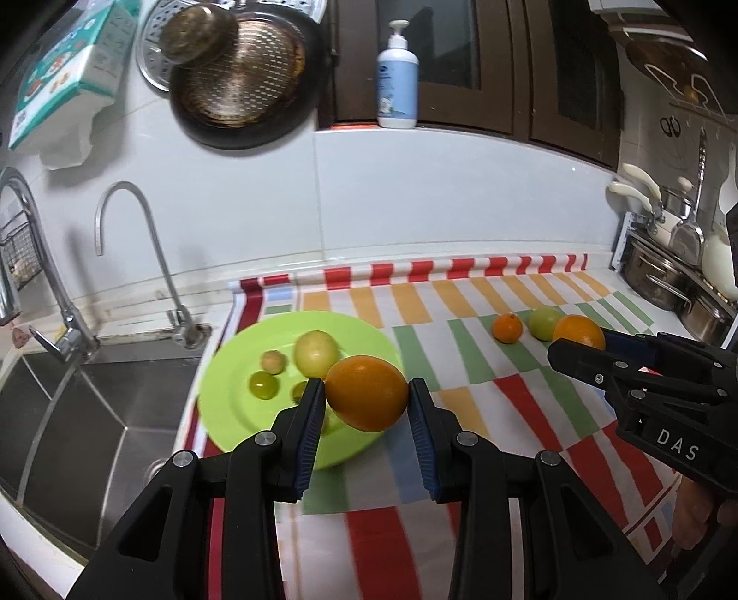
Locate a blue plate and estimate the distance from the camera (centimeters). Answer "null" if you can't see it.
null
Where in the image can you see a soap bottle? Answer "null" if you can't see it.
x=397, y=77
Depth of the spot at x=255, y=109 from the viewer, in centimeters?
26.2 centimeters
